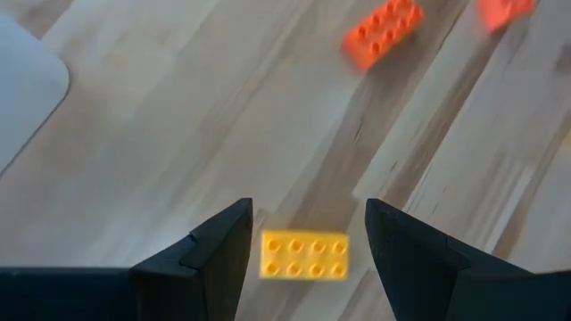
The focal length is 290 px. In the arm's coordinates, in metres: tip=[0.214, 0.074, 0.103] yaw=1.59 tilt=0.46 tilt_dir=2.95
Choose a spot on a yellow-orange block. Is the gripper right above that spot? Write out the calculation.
Yellow-orange block: at (304, 254)
Spot straight below the gripper: (285, 203)
Gap right in the picture ≈ 0.011 m
Gap up in the picture ≈ -0.035 m
Picture right, in the arm's axes = (cos(yaw), sin(yaw)) = (cos(1.59), sin(1.59)) = (-0.019, 1.000)
Picture up, in the arm's axes = (-sin(yaw), cos(yaw)) = (-1.000, -0.019)
Move = gap right × picture right + gap up × picture up = 0.011 × (-0.019, 1.000) + (-0.035) × (-1.000, -0.019) = (0.035, 0.012) m
Target = tip + move = (0.214, 0.074) + (0.035, 0.012) = (0.249, 0.086) m
Distance to move = √(0.035² + 0.012²) = 0.037 m
Lined up (within 0.02 m)? 0.037 ≥ 0.02, so no
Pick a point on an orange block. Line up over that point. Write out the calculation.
Orange block: at (395, 19)
Spot straight below the gripper: (285, 203)
Gap right in the picture ≈ 0.087 m
Gap up in the picture ≈ 0.146 m
Picture right, in the arm's axes = (cos(yaw), sin(yaw)) = (cos(1.59), sin(1.59)) = (-0.019, 1.000)
Picture up, in the arm's axes = (-sin(yaw), cos(yaw)) = (-1.000, -0.019)
Move = gap right × picture right + gap up × picture up = 0.087 × (-0.019, 1.000) + 0.146 × (-1.000, -0.019) = (-0.148, 0.084) m
Target = tip + move = (0.214, 0.074) + (-0.148, 0.084) = (0.066, 0.158) m
Distance to move = √((-0.148)² + 0.084²) = 0.170 m
Lined up to begin with (within 0.02 m)? 0.170 ≥ 0.02, so no
